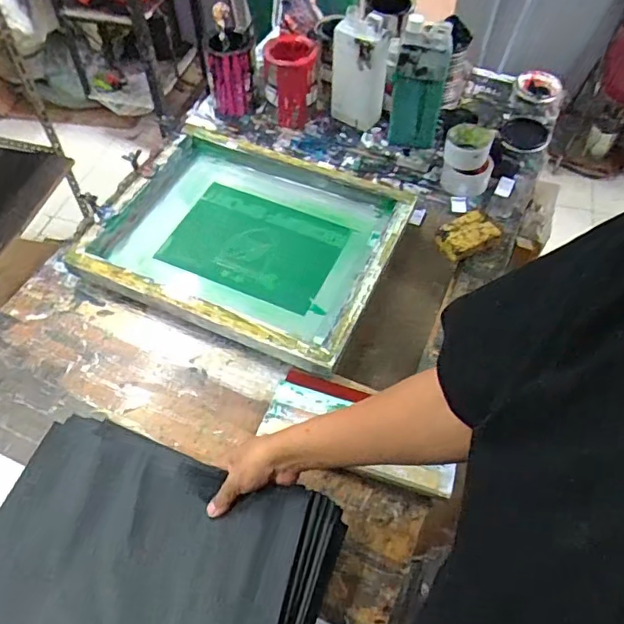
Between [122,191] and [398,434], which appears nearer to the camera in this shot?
[398,434]

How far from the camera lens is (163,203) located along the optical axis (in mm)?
1017

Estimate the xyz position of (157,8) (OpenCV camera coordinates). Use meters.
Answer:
(-0.602, -1.184, 2.050)

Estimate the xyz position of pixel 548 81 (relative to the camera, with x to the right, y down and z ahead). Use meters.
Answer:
(0.573, -0.558, 1.273)

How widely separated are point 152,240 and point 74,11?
1609 millimetres

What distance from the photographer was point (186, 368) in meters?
0.833

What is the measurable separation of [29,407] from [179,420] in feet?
0.762

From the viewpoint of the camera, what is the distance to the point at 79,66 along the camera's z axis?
2.220 metres

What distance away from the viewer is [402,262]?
997 mm

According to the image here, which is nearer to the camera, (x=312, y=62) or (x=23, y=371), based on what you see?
(x=23, y=371)

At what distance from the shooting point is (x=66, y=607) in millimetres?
596

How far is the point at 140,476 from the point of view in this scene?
68.1cm

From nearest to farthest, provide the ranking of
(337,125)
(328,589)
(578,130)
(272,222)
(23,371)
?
(328,589)
(23,371)
(272,222)
(337,125)
(578,130)

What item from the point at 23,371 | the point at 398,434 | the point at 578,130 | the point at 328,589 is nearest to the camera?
the point at 398,434

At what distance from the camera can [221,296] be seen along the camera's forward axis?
2.968 feet

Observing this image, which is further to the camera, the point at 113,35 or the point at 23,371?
the point at 113,35

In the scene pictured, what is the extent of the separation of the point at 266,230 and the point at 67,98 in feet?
6.476

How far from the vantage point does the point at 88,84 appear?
2266 mm

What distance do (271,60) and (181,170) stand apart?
0.291m

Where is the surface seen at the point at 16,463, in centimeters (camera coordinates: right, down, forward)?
(-42.0, 21.5, 74.6)

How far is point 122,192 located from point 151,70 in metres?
1.477

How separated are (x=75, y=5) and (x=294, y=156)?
4.998ft

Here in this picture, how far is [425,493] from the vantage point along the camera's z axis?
0.705 metres
